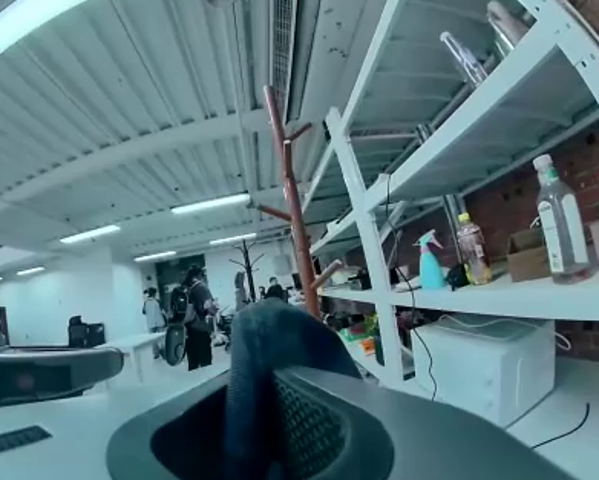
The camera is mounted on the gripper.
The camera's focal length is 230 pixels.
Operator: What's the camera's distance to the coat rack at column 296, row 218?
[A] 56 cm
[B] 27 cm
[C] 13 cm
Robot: A
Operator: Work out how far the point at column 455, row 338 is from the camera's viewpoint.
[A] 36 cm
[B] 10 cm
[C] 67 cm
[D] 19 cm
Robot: C
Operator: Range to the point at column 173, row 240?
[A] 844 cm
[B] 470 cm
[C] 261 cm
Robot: B
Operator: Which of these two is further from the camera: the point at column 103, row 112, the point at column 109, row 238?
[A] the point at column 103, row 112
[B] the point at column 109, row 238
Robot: B
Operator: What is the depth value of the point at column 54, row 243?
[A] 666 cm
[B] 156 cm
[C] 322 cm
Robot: C
